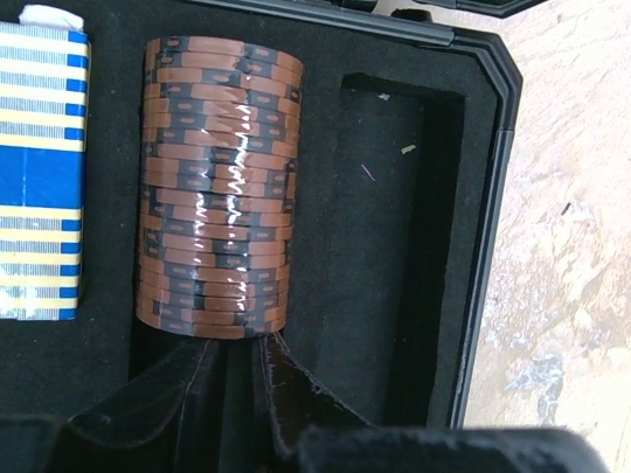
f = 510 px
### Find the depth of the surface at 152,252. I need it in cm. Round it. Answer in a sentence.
The z-distance from the camera to the surface at 152,252 is 12cm.

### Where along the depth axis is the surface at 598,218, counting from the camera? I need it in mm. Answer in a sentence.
Relative to the camera, the surface at 598,218 sits at a depth of 248mm.

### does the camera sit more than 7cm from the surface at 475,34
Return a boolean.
True

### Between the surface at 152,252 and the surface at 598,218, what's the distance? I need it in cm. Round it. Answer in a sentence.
Going straight from the surface at 152,252 to the surface at 598,218 covers 21cm.

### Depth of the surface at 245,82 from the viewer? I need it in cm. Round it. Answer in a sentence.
The surface at 245,82 appears at a camera distance of 11cm.

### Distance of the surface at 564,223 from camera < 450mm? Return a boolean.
True

